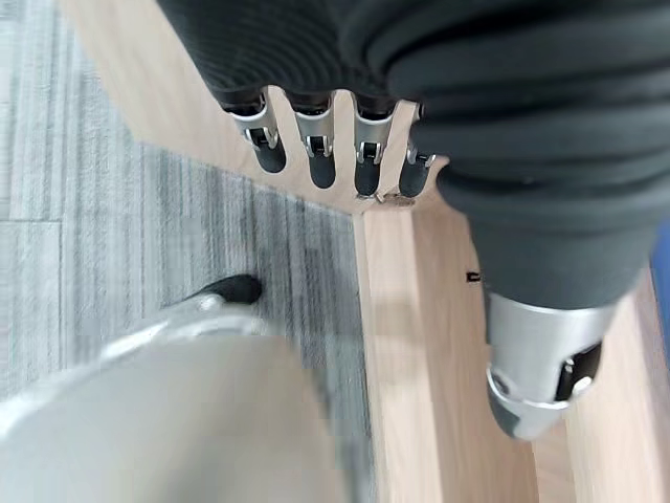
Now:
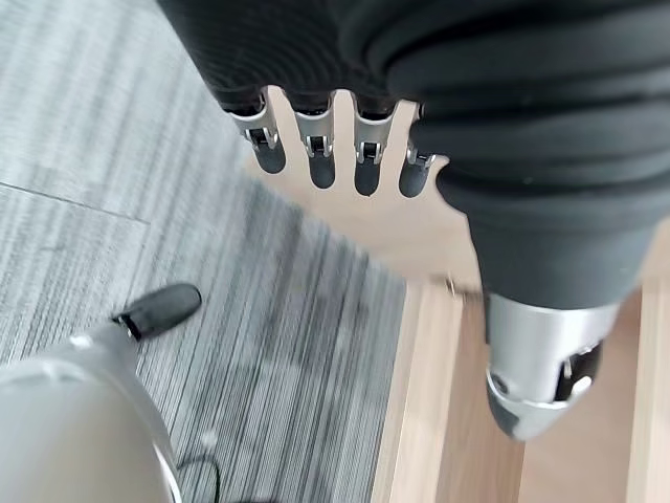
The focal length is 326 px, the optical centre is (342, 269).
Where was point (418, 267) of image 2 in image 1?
[344, 189]
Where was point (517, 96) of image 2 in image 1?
on the gripper
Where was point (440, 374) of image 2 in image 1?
[404, 292]
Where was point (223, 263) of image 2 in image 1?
[148, 241]
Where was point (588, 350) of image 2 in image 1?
on the gripper
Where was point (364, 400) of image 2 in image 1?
[339, 340]
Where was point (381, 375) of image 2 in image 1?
[350, 312]
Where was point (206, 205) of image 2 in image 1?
[113, 189]
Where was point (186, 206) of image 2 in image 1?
[93, 195]
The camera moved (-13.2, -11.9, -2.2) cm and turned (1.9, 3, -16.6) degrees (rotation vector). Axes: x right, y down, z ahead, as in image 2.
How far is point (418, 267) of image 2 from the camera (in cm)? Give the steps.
Same point in image 1: (344, 189)
Lens distortion: small
With the camera's turn undone = (344, 189) rotated by (-1.9, -3, 16.6) degrees = (348, 202)
Parallax in x = 348 - 418 = -70 px
Pixels from centre = 348 - 342 = 6 px
Depth = (focal length * move right - pixels from centre * move ahead) / parallax = (326 * (-13.2) - 6 * (-2.2)) / (-70) = (-4303.2 - (-13.2)) / (-70) = -4290 / (-70) = 61.3 cm
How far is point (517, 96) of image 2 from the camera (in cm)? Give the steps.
Same point in image 1: it moves with the camera, so can't triangulate
Estimated depth: about 4.8 cm
